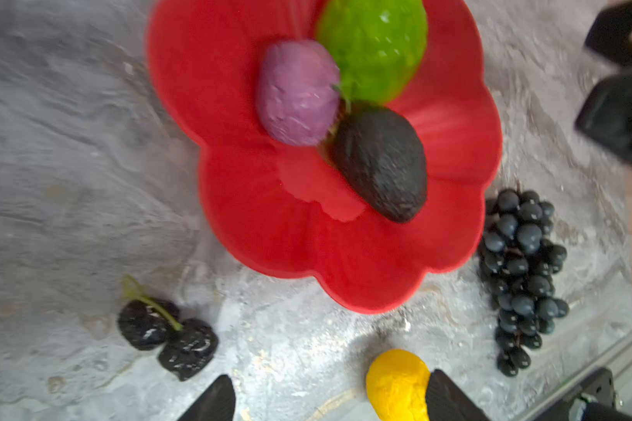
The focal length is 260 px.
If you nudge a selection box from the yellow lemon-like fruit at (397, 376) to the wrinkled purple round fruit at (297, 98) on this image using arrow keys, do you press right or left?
left

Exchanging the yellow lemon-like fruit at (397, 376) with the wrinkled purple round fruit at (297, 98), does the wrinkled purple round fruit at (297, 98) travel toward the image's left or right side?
right

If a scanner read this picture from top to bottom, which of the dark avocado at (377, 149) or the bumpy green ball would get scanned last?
the dark avocado

